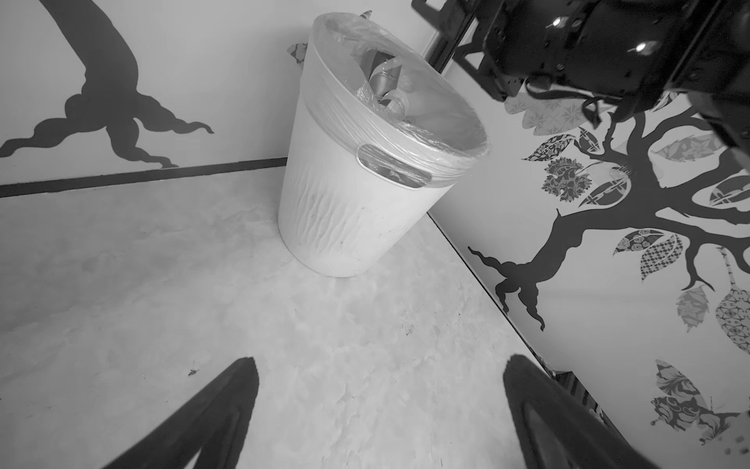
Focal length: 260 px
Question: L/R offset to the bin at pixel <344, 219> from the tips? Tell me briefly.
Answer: For the bin at pixel <344, 219>: 42mm left.

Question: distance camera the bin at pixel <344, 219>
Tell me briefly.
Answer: I'd say 349mm.

